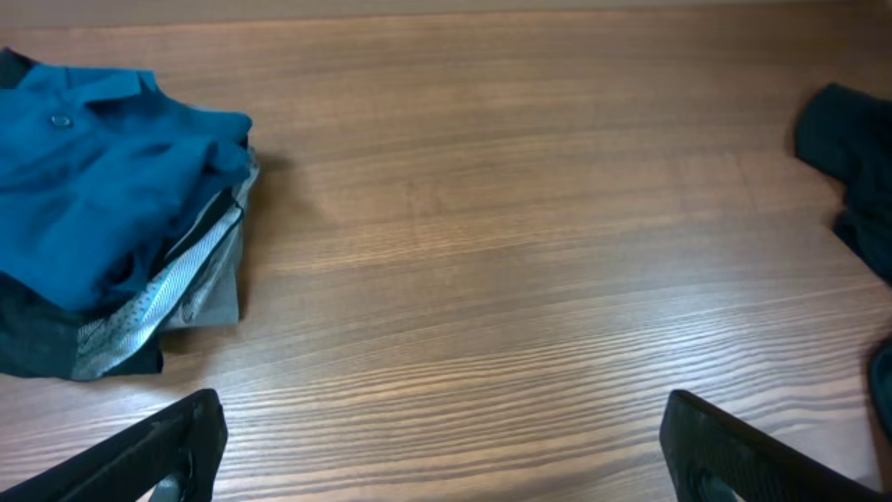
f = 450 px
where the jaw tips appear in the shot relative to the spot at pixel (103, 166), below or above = below
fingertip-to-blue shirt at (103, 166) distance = 40.9 centimeters
